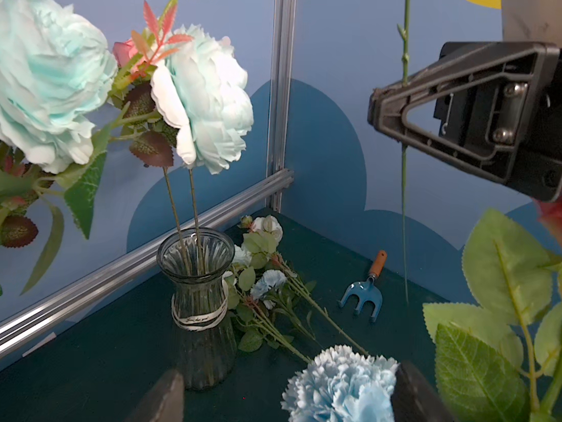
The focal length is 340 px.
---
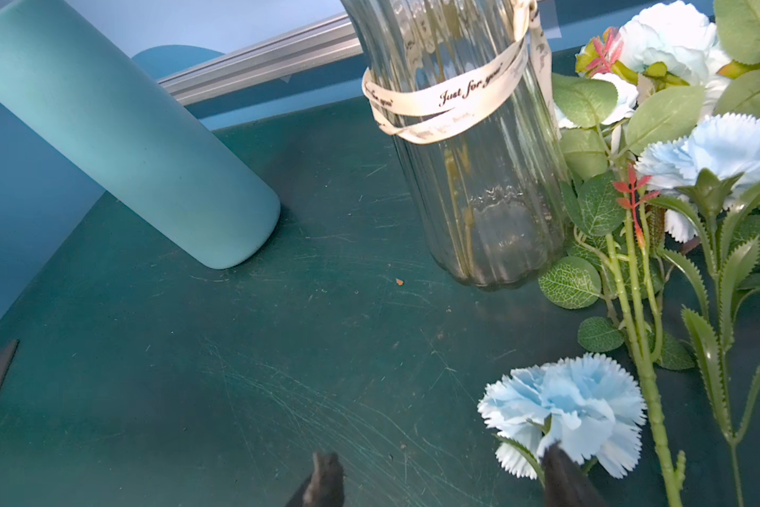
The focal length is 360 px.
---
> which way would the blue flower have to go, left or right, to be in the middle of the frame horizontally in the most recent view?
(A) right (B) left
B
